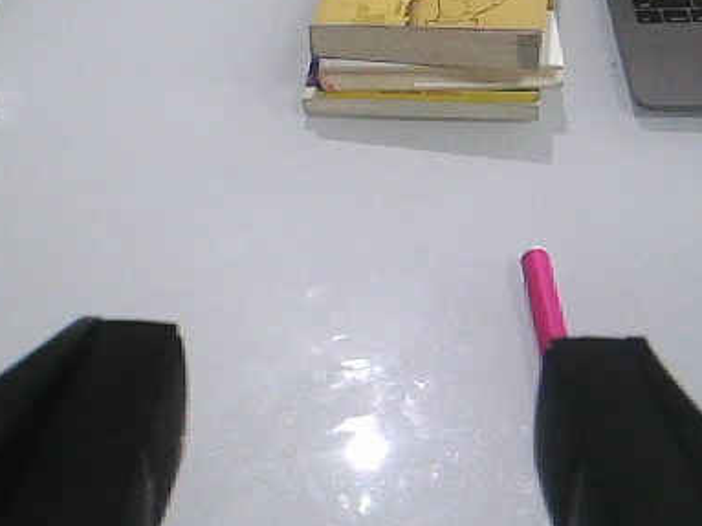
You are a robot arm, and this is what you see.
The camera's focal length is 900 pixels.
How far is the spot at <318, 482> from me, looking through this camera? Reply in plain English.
It's roughly 41.9 cm from the lens.
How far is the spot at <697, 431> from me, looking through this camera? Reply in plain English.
It's roughly 9.0 cm from the lens.
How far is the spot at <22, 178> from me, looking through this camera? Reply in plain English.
It's roughly 56.4 cm from the lens.
